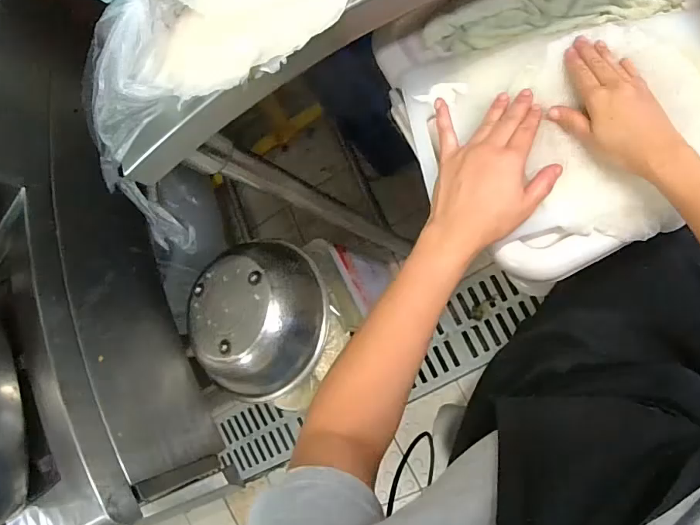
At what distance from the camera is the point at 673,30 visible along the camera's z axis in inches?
15.40

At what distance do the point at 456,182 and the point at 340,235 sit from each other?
761mm

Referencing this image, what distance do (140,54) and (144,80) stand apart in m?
0.024

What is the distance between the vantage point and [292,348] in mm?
671

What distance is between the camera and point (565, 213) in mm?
406

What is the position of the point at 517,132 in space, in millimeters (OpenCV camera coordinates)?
(147, -121, 406)

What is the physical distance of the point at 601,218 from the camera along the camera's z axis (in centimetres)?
40.0

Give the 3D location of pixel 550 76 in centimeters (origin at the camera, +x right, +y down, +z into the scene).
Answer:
(18.9, -19.2, 42.5)

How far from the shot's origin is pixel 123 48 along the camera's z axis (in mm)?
345

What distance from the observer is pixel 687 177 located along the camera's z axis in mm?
316

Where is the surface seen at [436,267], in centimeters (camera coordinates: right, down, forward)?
(7.1, 0.4, 38.9)

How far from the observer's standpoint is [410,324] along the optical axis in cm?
38.4

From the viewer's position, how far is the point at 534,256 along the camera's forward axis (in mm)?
430

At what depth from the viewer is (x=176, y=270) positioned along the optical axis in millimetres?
1061
